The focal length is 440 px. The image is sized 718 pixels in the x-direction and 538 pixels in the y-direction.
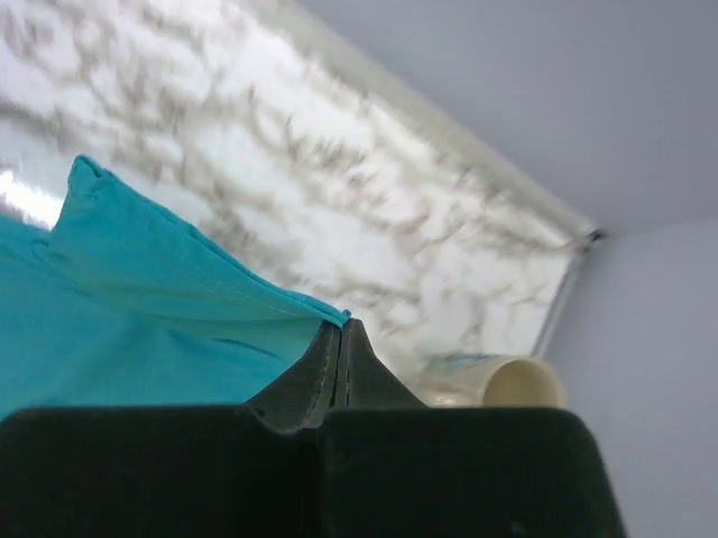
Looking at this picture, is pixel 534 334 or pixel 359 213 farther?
pixel 534 334

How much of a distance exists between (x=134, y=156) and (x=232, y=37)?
17.1 centimetres

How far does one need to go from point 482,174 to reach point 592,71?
183 millimetres

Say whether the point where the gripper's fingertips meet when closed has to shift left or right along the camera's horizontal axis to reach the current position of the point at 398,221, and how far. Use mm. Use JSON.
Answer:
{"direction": "right", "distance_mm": 49}

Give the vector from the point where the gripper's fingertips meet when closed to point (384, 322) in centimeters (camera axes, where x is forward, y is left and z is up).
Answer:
(35.6, -3.1, -3.9)

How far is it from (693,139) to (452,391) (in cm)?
33.3

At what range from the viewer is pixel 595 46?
37.9cm

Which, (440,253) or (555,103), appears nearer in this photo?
(555,103)

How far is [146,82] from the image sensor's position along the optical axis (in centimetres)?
44.8

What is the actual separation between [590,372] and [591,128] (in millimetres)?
292

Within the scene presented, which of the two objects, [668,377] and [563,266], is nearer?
[668,377]

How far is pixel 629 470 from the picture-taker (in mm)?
439

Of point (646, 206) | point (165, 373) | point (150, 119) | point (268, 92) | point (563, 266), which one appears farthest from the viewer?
point (563, 266)

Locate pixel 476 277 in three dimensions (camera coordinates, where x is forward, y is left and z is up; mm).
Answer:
(548, -142, -8)

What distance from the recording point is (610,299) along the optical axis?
575 mm

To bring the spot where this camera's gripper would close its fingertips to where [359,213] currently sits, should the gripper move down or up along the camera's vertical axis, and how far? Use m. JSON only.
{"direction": "up", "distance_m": 0.086}

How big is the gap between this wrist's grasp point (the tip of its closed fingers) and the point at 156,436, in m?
0.117

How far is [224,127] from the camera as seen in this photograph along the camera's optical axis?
0.469 m

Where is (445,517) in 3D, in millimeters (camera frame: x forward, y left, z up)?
(29, -6, -16)

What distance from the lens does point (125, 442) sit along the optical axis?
32 millimetres

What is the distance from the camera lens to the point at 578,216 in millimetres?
611

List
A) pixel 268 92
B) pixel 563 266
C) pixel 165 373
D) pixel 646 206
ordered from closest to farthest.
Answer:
pixel 165 373 < pixel 268 92 < pixel 646 206 < pixel 563 266

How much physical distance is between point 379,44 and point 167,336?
0.434 meters

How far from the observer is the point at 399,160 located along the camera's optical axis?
53.0 centimetres

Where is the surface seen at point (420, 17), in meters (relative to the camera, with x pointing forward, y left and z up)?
(0.444, -0.059, 0.258)

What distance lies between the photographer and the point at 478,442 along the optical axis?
0.105ft
